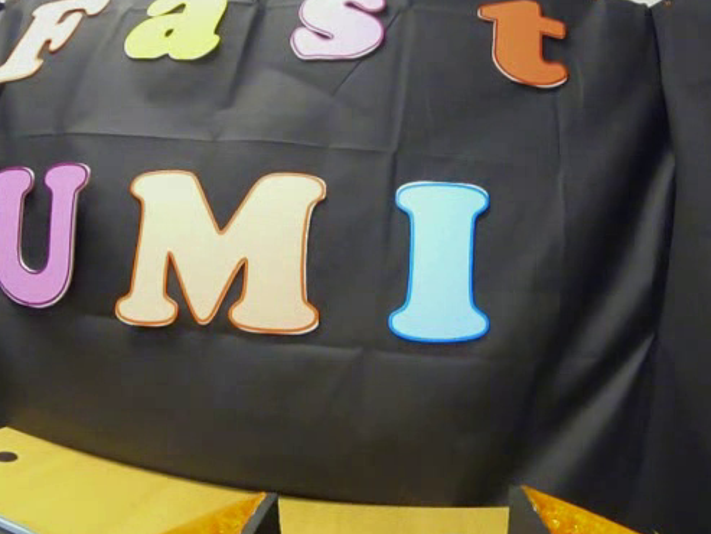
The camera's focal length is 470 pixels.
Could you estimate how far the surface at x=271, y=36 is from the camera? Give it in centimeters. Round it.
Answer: 84 cm
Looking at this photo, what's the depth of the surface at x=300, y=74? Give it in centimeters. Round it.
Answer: 84 cm
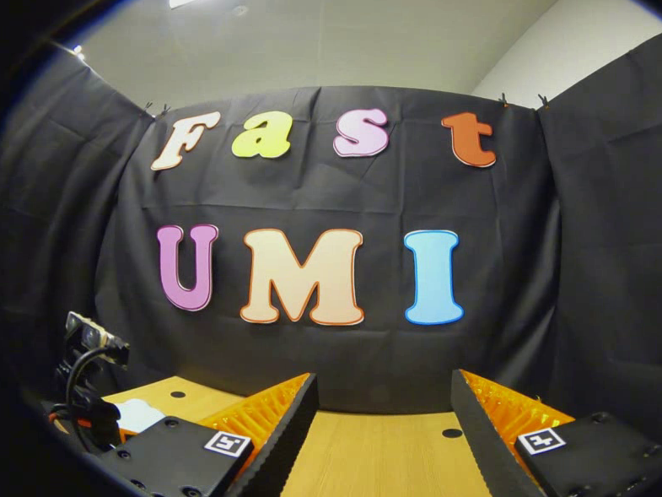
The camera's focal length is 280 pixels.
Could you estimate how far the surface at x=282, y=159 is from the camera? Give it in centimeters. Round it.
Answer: 87 cm
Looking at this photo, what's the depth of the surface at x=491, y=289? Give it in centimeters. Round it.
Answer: 70 cm
